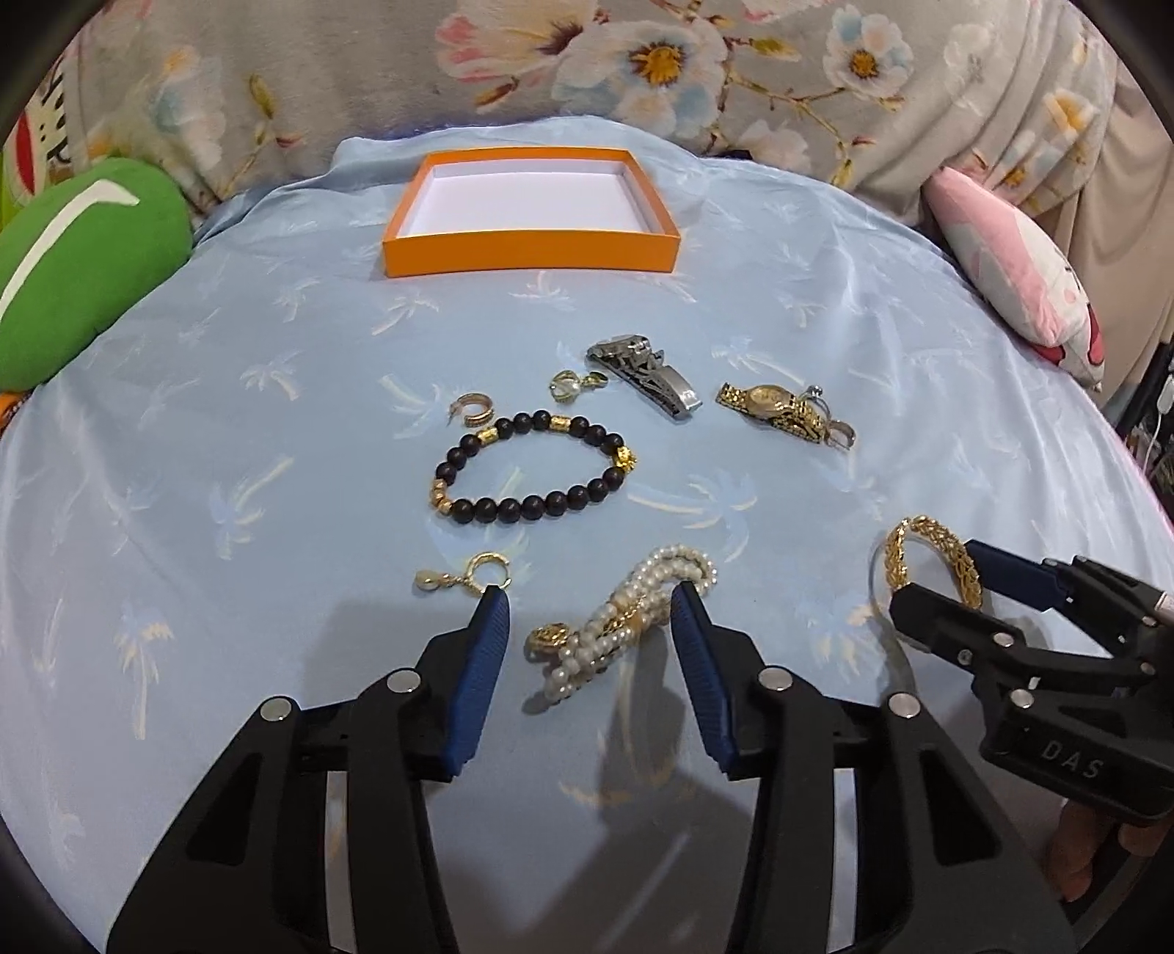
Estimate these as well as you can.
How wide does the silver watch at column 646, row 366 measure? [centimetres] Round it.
About 2cm across.
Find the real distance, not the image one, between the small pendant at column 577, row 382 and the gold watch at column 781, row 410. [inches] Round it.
~4in
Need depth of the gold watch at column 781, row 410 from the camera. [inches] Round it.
Depth: 8in.
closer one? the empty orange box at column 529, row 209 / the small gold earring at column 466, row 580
The small gold earring is closest.
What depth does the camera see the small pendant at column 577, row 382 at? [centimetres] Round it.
The camera is 20cm from the small pendant at column 577, row 382.
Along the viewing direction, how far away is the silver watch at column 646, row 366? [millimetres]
202mm or so.
